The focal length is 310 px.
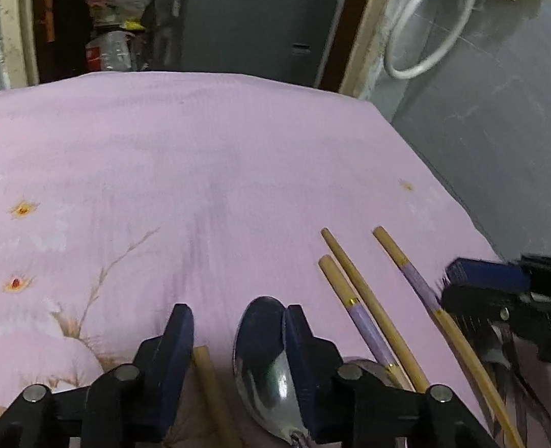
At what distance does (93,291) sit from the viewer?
4.59 inches

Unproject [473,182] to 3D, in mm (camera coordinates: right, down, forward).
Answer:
(415, -88, 556)

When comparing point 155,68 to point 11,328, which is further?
point 155,68

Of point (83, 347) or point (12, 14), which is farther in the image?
point (12, 14)

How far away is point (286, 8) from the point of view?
0.79 m

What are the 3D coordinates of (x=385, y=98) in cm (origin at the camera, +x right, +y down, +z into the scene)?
(27.6, -30.5, 69.1)

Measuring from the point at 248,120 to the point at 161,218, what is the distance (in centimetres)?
11.6

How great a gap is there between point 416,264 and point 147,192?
0.541 feet

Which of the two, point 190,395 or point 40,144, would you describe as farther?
point 40,144

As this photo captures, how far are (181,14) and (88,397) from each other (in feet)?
3.09

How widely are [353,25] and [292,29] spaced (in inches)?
12.49

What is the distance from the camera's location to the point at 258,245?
159 mm

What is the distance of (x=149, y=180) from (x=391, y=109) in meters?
0.71

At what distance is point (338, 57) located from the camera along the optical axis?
2.225 ft

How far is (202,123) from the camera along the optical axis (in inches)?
8.35

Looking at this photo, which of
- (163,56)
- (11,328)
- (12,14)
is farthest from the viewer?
(163,56)

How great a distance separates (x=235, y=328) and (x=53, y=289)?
8.3 centimetres

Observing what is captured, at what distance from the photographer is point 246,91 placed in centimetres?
25.4

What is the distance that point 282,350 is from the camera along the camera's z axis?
0.11 metres

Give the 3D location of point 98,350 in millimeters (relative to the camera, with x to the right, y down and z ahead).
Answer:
(-69, 50, 101)

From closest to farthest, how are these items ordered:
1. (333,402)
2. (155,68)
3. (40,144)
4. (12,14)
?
(333,402) → (40,144) → (12,14) → (155,68)

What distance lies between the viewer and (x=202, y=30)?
0.74m

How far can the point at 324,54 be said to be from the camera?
37.98 inches
